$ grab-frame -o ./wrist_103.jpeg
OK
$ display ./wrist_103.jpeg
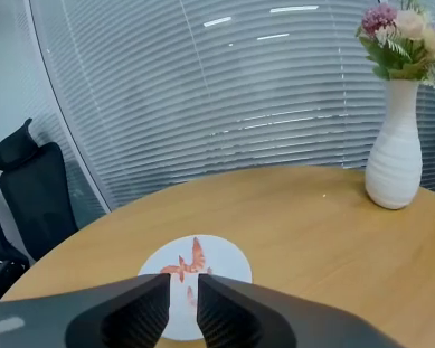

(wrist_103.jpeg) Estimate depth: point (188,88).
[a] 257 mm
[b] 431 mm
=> b
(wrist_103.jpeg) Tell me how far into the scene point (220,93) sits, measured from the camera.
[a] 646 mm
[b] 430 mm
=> b
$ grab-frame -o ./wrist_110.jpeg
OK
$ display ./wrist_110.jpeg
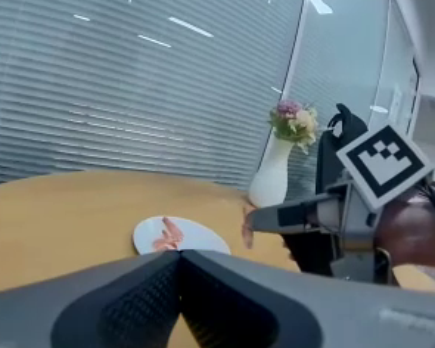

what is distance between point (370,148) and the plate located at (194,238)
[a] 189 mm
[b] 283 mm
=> b
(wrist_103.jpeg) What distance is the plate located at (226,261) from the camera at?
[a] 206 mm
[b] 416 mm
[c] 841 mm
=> a
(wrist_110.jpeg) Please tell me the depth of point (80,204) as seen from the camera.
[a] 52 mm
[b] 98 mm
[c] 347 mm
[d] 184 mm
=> c
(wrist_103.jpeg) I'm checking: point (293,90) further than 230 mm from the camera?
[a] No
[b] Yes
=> b
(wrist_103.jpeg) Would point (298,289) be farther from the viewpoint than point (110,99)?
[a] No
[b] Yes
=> a
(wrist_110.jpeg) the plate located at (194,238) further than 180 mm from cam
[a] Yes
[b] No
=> a
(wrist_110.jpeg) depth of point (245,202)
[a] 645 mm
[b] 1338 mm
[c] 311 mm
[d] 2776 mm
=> a
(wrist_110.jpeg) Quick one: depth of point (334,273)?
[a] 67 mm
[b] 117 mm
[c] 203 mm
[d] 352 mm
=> c
